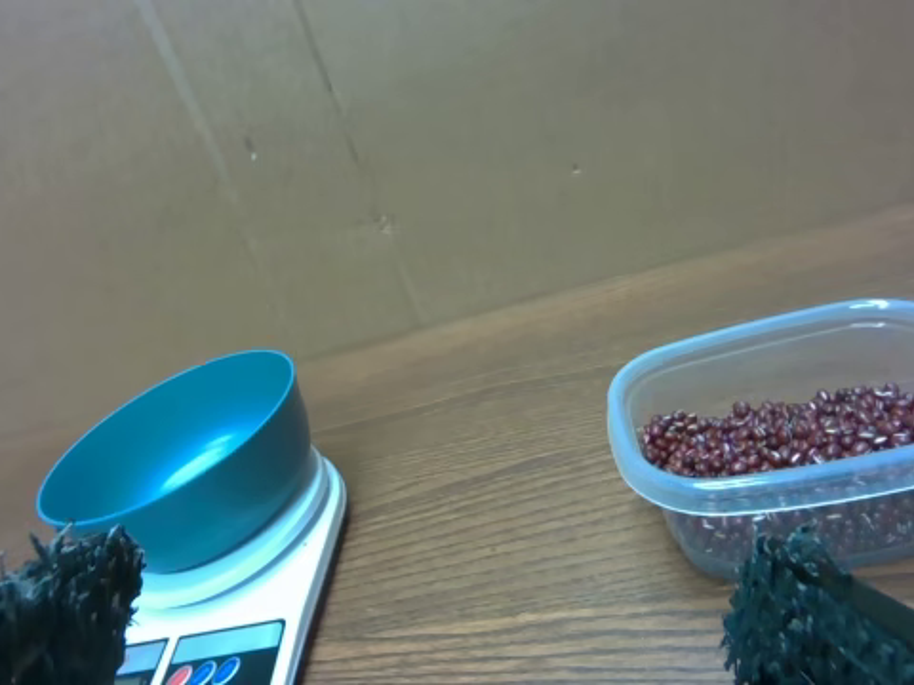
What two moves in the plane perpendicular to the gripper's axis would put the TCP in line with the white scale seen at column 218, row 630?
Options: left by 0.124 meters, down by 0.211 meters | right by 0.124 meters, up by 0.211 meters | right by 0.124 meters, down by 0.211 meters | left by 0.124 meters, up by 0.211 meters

left by 0.124 meters, down by 0.211 meters

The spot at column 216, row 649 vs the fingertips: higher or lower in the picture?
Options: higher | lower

lower

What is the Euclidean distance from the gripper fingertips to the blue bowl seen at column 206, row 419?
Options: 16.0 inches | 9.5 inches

16.0 inches

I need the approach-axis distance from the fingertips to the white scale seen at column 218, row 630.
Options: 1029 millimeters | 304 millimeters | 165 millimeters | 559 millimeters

165 millimeters

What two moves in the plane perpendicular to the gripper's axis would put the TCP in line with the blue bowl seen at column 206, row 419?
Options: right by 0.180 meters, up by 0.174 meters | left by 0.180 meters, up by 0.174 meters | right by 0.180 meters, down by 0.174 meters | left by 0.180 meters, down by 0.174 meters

left by 0.180 meters, down by 0.174 meters

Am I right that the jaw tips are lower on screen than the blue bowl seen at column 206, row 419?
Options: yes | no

yes

